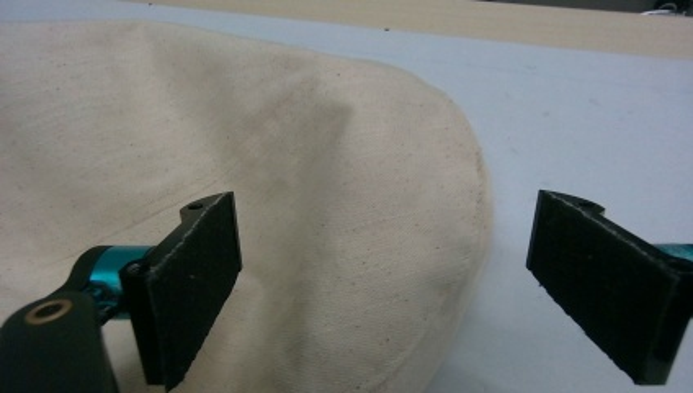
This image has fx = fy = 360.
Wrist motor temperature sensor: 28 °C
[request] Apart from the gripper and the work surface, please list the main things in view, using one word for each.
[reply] Fabric
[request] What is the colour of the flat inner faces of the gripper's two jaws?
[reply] The flat inner faces of the jaws are black.
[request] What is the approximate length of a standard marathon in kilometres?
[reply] Approximately 42.2 kilometres.
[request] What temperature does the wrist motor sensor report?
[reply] The wrist motor sensor reports a temperature of 28 °C.
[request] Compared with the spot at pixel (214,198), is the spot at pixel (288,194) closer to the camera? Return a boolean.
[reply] False
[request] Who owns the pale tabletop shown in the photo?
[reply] The photo cannot tell.
